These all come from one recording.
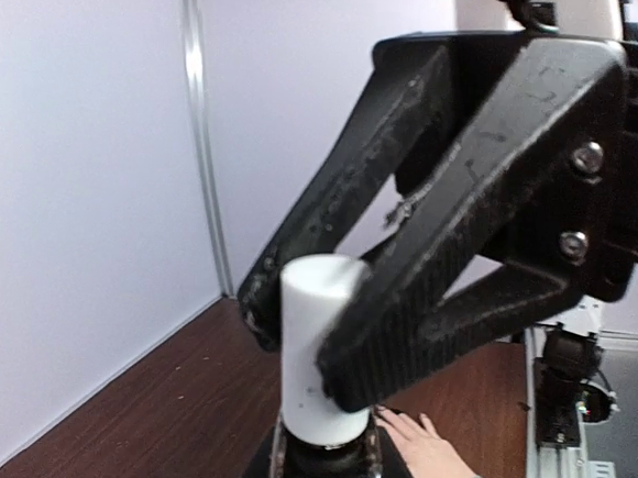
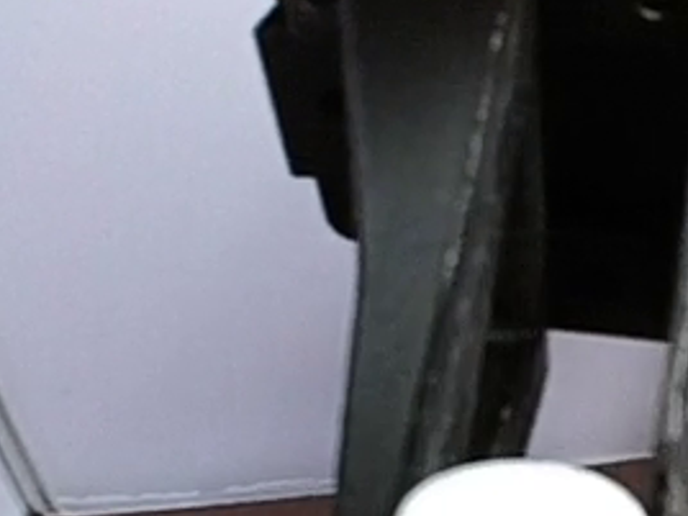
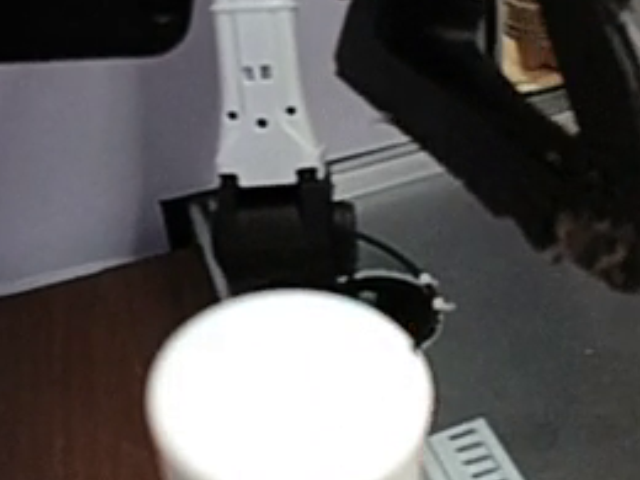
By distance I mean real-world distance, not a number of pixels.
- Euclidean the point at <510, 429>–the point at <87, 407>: 289 millimeters
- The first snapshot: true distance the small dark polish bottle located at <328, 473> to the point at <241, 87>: 803 millimeters
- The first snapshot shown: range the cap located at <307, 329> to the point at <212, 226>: 877 millimeters
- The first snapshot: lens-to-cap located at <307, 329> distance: 53 millimeters
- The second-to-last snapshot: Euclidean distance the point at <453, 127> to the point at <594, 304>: 52 millimeters
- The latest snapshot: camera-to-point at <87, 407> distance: 565 millimeters
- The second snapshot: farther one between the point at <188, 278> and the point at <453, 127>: the point at <188, 278>
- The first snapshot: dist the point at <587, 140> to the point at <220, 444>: 547 millimeters
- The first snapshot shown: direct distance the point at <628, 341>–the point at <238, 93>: 974 millimeters
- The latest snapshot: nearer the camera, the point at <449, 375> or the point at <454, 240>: the point at <449, 375>
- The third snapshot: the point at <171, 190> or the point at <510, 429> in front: the point at <510, 429>
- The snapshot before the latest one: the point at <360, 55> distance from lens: 77 millimeters
